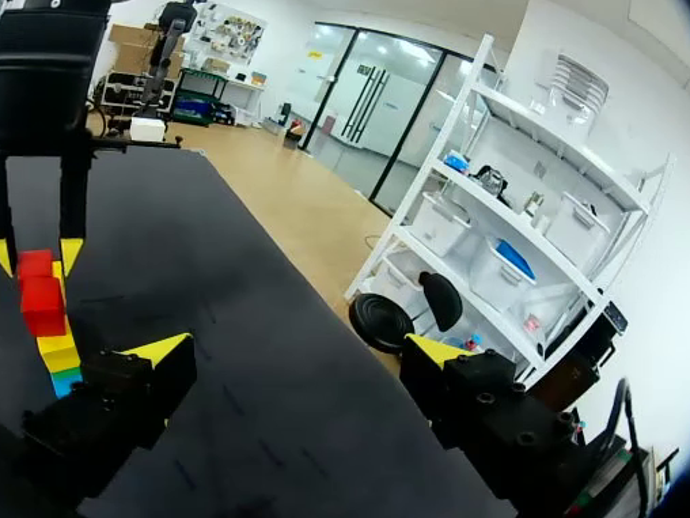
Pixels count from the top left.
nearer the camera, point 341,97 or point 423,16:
Point 423,16
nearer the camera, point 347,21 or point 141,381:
Point 141,381
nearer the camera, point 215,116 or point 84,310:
Point 84,310
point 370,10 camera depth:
2.9 m
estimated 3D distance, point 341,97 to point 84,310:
4.3 m
